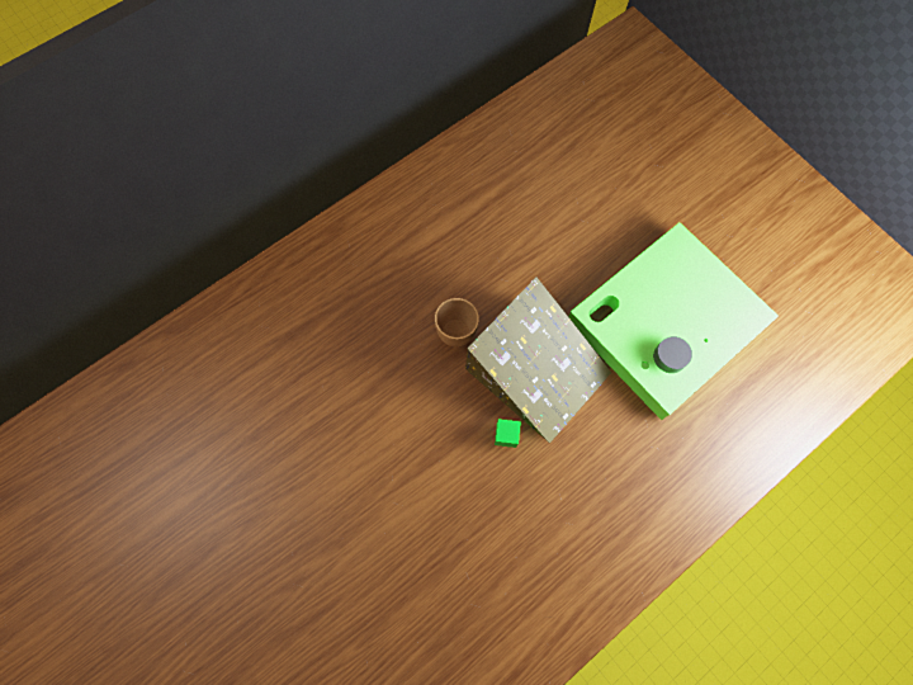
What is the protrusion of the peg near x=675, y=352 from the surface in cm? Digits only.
2.1
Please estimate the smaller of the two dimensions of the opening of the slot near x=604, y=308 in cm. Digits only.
2.3
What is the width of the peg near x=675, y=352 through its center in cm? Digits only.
4.5
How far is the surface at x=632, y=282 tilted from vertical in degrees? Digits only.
90
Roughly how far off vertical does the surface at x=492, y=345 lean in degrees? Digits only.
59
